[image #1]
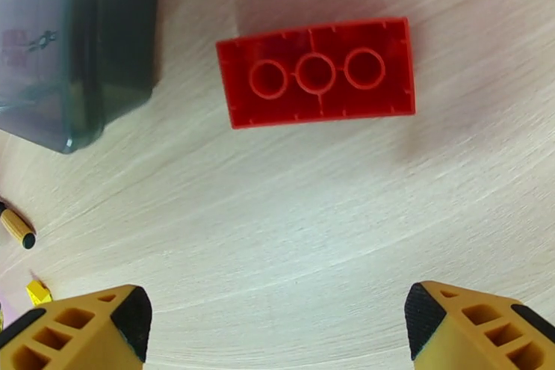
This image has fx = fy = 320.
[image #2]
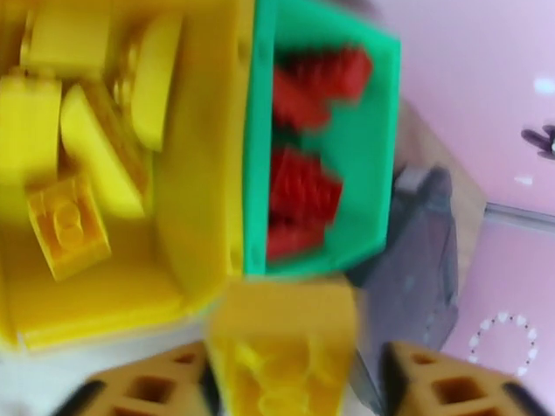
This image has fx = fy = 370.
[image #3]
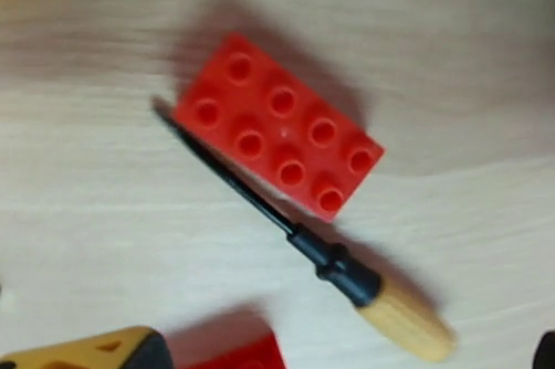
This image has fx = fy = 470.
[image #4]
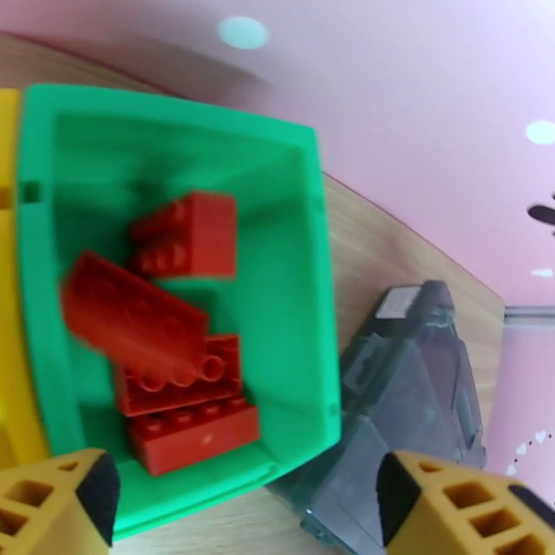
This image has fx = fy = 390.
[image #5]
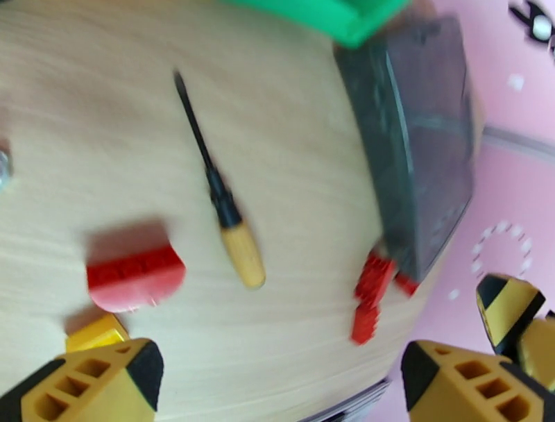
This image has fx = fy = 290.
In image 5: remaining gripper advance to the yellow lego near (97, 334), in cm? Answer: Roughly 4.1 cm.
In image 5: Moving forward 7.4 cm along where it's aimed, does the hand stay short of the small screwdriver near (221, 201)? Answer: yes
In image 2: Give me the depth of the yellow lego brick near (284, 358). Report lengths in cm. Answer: It's 7.2 cm away.
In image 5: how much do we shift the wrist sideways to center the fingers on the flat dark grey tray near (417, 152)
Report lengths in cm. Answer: For the flat dark grey tray near (417, 152): 12.0 cm to the right.
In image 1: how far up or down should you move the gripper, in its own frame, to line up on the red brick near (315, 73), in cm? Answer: 6.1 cm up.
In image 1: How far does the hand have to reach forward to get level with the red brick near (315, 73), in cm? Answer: 4.4 cm or so.
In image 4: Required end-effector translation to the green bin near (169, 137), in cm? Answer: I'd say 2.9 cm to the left, 7.2 cm up and 8.0 cm forward.
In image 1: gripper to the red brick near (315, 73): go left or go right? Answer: Hmm, right.
